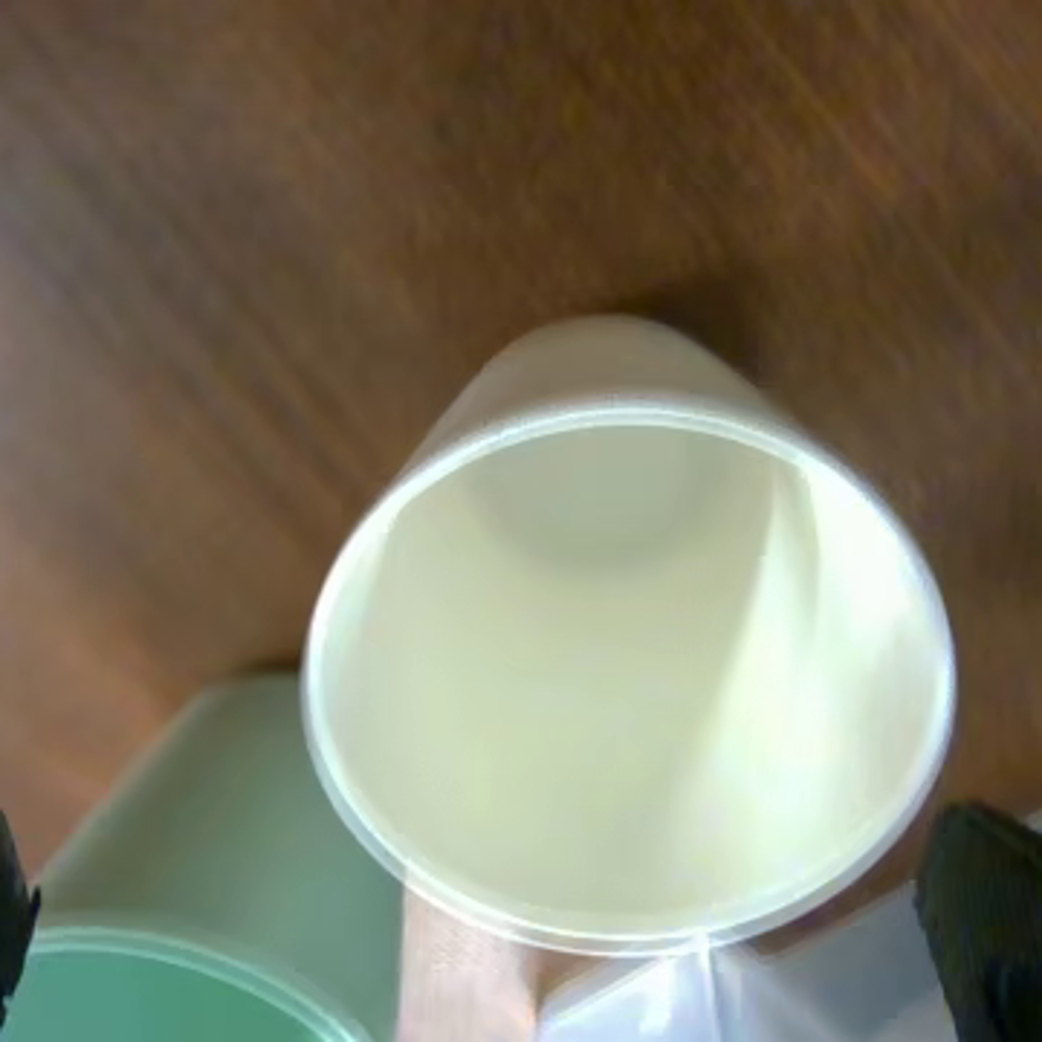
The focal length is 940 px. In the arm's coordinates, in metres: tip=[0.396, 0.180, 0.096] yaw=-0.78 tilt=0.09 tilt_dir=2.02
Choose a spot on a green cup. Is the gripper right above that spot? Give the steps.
Green cup: pixel (221, 927)
Spot straight below the gripper: (524, 481)
Gap right in the picture ≈ -0.041 m
Gap up in the picture ≈ -0.045 m
Picture right, in the arm's axes = (cos(yaw), sin(yaw)) = (cos(-0.78), sin(-0.78)) = (0.711, -0.703)
Picture up, in the arm's axes = (-sin(yaw), cos(yaw)) = (0.703, 0.711)
Move = gap right × picture right + gap up × picture up = -0.041 × (0.711, -0.703) + (-0.045) × (0.703, 0.711) = (-0.061, -0.003) m
Goal = tip + move = (0.396, 0.180) + (-0.061, -0.003) = (0.335, 0.177) m
Length of the move = √((-0.061)² + (-0.003)²) = 0.061 m
Lined up (within 0.02 m)? 0.061 ≥ 0.02, so no
